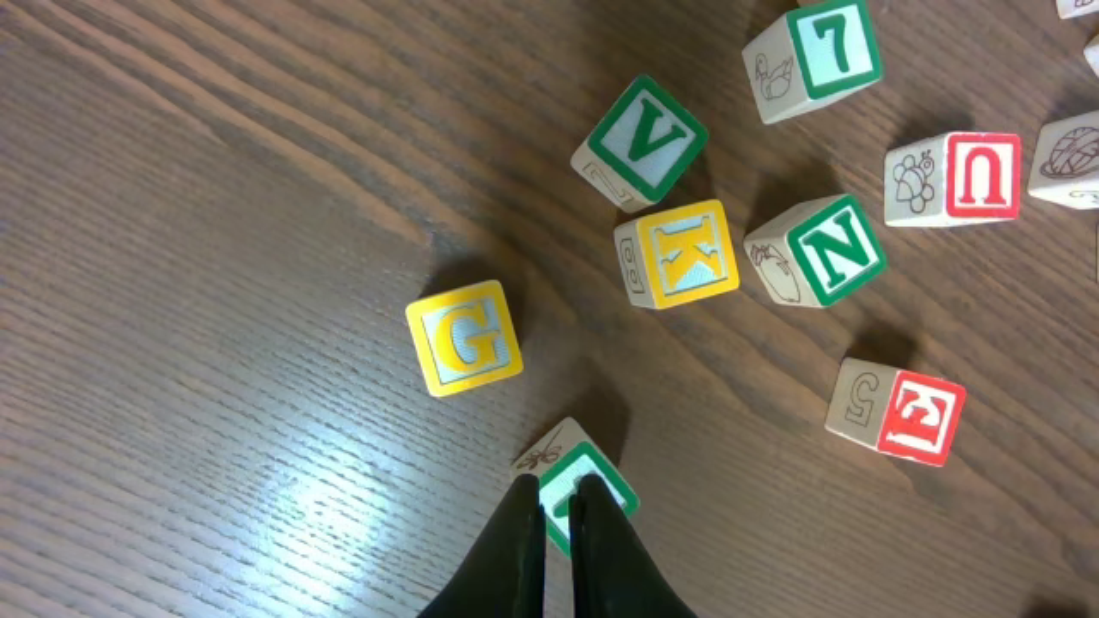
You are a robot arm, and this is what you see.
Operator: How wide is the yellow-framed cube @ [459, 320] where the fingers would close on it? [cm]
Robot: The real-world width of the yellow-framed cube @ [459, 320] is close to 3.0 cm.
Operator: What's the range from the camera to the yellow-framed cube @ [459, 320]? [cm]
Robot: The z-distance from the camera to the yellow-framed cube @ [459, 320] is 17.0 cm.
